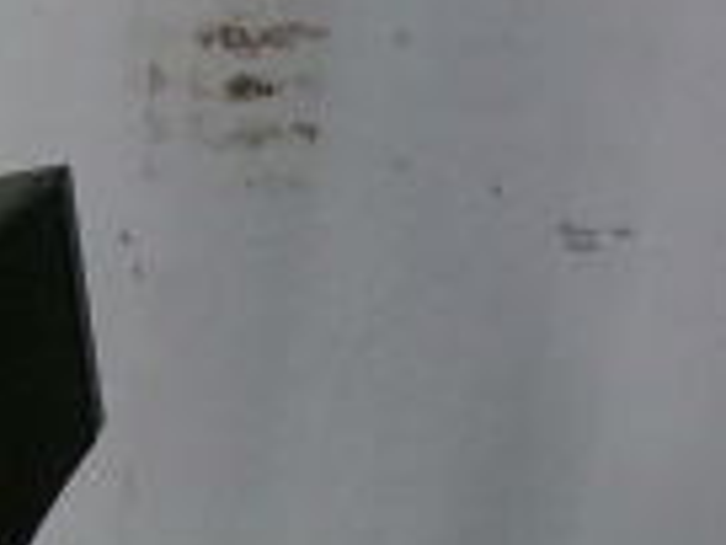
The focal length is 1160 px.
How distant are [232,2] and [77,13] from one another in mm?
35

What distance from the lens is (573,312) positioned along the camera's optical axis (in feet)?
0.852

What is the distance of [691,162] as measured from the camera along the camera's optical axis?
249 millimetres

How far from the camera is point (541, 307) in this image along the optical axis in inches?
10.26

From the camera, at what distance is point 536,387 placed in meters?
0.264

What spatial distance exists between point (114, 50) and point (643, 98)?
0.118m

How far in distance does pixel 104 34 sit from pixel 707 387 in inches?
6.19

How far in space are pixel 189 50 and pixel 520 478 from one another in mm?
122

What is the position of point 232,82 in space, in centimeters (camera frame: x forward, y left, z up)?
(26.3, 2.8, 4.3)

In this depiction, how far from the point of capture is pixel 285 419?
27.5 centimetres

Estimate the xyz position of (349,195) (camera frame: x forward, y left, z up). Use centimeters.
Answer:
(26.3, 0.2, 1.8)

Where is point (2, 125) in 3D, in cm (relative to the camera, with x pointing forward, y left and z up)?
(27.4, 8.0, 3.4)

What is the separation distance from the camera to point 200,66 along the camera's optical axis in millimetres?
264

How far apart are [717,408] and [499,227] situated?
0.065 m

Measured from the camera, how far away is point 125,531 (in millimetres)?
287

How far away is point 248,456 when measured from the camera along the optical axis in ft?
0.913

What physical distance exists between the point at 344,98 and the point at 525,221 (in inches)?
1.92

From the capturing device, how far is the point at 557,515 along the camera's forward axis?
269mm
